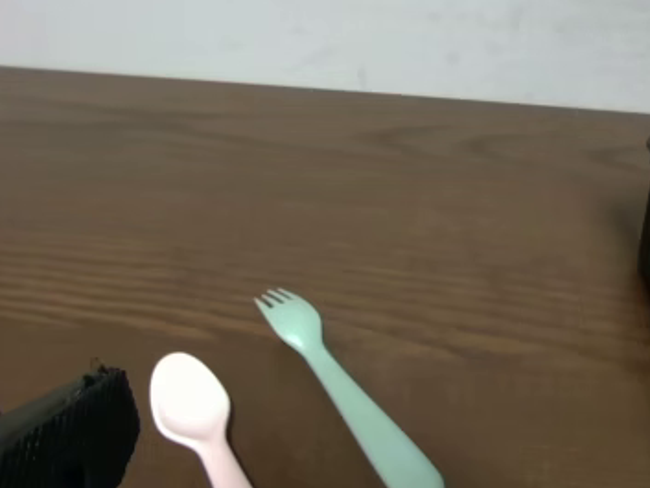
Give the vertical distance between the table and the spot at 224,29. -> About 0.055 metres.
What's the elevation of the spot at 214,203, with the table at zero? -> About 0.000 metres.
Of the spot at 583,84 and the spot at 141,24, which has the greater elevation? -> The spot at 141,24.
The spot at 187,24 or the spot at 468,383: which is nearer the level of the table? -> The spot at 468,383.
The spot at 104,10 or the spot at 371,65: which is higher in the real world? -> The spot at 104,10.
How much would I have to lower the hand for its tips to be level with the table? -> About 0.168 metres.
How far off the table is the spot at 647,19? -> About 0.096 metres.
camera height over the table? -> About 0.247 metres.
